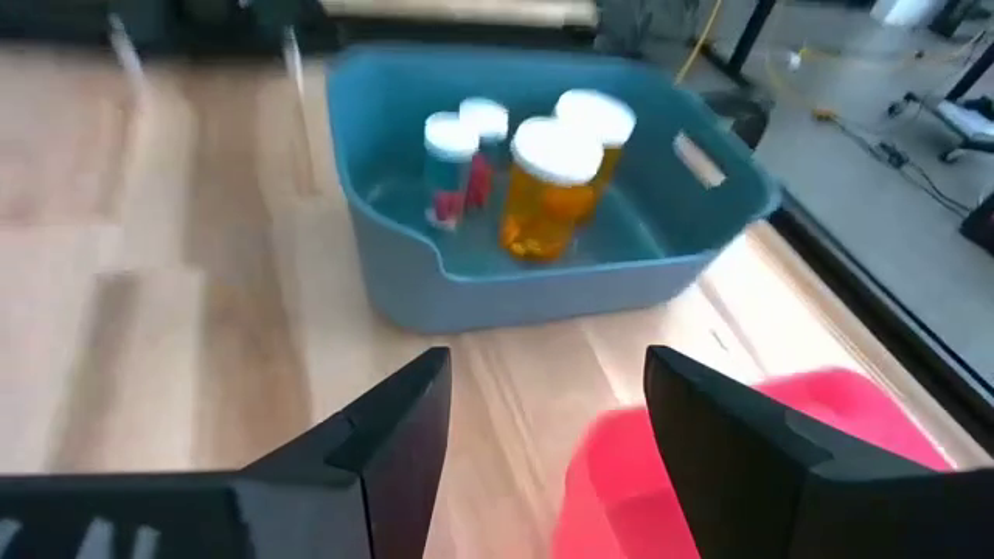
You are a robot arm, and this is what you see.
### How far ahead along the tool axis is the dark teal bin at pixel (536, 297) from the TCP, in centimeters? Return JSON.
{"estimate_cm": 12.0}

### Can you confirm the jaws are lined up with the dark teal bin at pixel (536, 297) to within 1 cm? Return JSON.
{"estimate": false}

